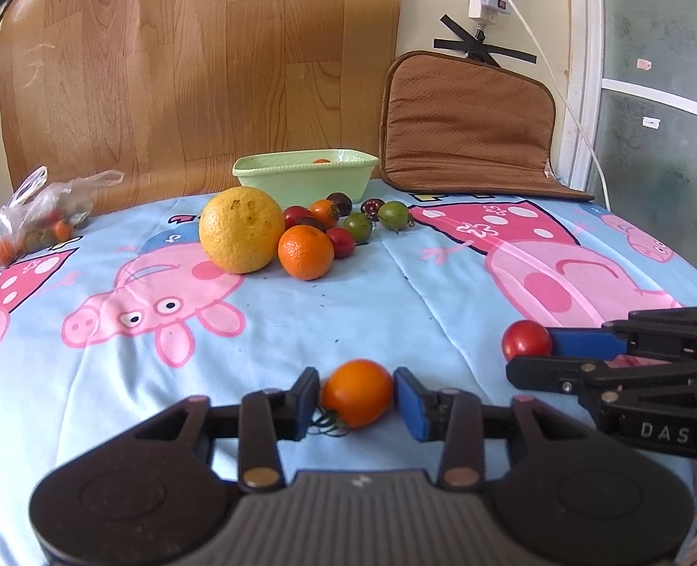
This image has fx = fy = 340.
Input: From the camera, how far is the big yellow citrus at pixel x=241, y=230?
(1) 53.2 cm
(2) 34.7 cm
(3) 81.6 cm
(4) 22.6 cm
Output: (4) 22.6 cm
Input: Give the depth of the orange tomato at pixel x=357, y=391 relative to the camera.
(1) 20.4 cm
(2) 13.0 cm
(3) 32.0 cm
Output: (2) 13.0 cm
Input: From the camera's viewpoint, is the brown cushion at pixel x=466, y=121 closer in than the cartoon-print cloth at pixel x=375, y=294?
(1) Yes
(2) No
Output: (2) No
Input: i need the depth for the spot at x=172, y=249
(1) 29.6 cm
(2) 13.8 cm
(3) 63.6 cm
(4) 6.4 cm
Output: (1) 29.6 cm
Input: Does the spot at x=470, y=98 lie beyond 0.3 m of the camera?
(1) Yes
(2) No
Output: (1) Yes
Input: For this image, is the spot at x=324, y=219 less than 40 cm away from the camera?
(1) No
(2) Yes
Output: (2) Yes
